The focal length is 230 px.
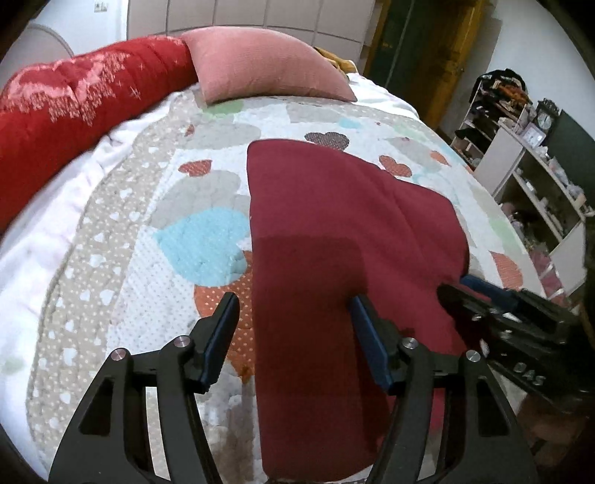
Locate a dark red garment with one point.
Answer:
(334, 209)

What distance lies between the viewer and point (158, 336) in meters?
0.137

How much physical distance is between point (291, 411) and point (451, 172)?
498mm

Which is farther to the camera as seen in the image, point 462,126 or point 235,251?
point 462,126

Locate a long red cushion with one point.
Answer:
[75,104]

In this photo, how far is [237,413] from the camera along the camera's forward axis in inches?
4.58

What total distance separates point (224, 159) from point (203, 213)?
0.102 metres

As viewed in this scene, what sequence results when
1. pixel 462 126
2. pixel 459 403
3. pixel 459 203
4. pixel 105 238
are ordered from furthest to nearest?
pixel 462 126, pixel 459 203, pixel 105 238, pixel 459 403

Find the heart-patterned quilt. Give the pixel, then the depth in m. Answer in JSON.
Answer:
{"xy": [148, 223], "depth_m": 0.199}

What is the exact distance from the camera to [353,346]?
107mm

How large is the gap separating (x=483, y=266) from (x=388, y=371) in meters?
0.292

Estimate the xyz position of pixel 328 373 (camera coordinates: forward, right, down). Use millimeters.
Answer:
(99, 17, 63)

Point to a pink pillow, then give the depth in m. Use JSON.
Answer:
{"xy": [267, 67], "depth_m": 0.373}

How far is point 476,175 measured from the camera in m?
1.285

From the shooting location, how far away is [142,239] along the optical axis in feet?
0.613

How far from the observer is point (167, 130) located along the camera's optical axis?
30.7 cm

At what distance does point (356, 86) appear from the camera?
2.299 ft

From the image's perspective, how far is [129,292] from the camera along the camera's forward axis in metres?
0.152

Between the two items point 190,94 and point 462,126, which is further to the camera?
point 462,126

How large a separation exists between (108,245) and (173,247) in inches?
3.05

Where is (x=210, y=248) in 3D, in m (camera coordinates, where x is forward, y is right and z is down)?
(0.195, -0.074, 0.004)
